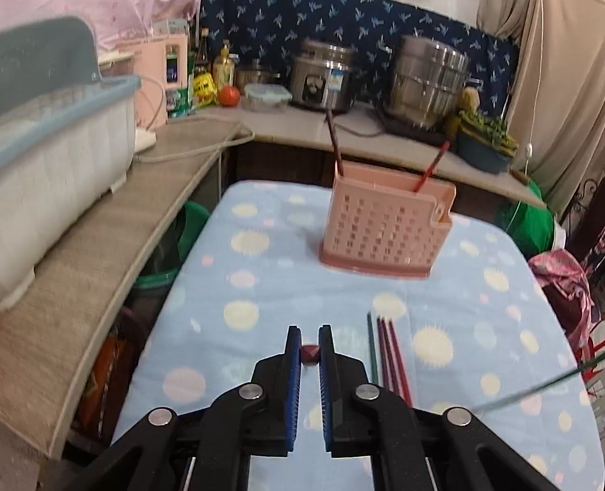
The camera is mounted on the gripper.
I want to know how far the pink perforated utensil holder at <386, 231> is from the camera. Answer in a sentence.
The pink perforated utensil holder at <386, 231> appears at a camera distance of 15.8 in.

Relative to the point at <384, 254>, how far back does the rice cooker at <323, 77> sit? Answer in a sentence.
The depth of the rice cooker at <323, 77> exceeds that of the point at <384, 254> by 18.4 in.

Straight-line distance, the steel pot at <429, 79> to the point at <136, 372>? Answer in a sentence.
The real-world distance between the steel pot at <429, 79> and the point at <136, 372> is approximately 41.3 in.

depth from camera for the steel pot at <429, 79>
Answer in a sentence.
The steel pot at <429, 79> lies at roughly 31.3 in from the camera.

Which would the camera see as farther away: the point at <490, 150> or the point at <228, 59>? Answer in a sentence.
Ranking the point at <490, 150> and the point at <228, 59> by depth, the farther comes out as the point at <228, 59>.

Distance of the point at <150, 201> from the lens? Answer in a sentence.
The image puts the point at <150, 201> at a depth of 16.3 in.

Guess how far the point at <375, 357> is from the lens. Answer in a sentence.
Judging by eye, the point at <375, 357> is 13.2 in from the camera.

